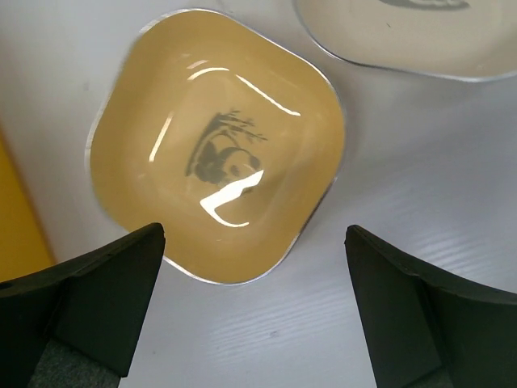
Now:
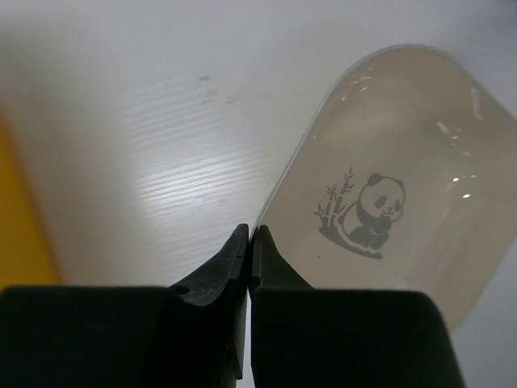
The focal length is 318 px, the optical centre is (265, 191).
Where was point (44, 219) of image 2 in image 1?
[2, 122]
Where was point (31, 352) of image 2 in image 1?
on the gripper
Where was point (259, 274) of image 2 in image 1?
on the gripper
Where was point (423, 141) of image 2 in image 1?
out of view
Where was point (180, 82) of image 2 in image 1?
out of view
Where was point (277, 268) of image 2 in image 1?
on the gripper
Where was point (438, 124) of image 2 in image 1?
out of view
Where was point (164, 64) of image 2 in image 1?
out of view
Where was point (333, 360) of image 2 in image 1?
on the gripper
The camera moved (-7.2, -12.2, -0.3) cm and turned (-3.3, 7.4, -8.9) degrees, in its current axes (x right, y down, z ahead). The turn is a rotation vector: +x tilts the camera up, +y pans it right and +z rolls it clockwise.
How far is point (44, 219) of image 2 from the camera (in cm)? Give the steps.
In image 1: (2, 122)
Lens distortion: small
Without the rotation = (2, 122) rotated by (3.3, -7.4, 8.9) degrees = (-64, 43)
Disparity in y = 43 - 219 = -176 px
Pixels from centre = 43 - 191 = -148 px
Depth = (focal length * move down - pixels from centre * move ahead) / disparity = (318 * (-12.2) - (-148) * (-0.3)) / (-176) = (-3879.6 - 44.4) / (-176) = -3924 / (-176) = 22.3 cm
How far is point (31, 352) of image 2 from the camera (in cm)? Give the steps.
In image 1: it moves with the camera, so can't triangulate
Depth ≈ 3.0 cm
